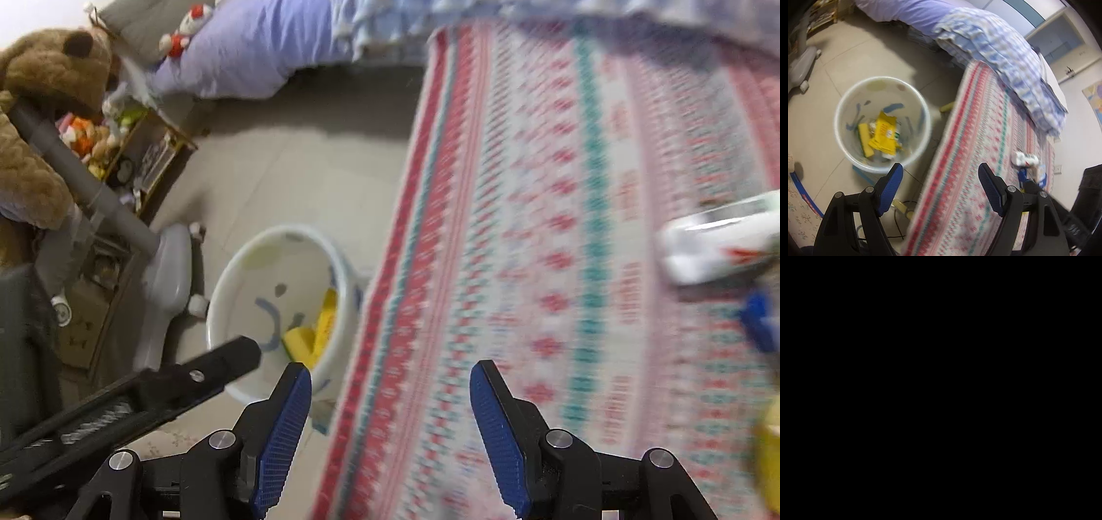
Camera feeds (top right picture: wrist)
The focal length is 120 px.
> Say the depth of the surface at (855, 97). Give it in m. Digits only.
0.193
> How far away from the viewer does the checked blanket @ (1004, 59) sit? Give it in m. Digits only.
0.326
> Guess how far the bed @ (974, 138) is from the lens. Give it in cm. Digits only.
25.7
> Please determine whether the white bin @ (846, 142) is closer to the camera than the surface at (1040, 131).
Yes.
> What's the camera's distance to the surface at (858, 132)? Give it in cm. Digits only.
25.7
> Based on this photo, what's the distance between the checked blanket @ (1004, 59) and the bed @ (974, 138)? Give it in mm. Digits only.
315
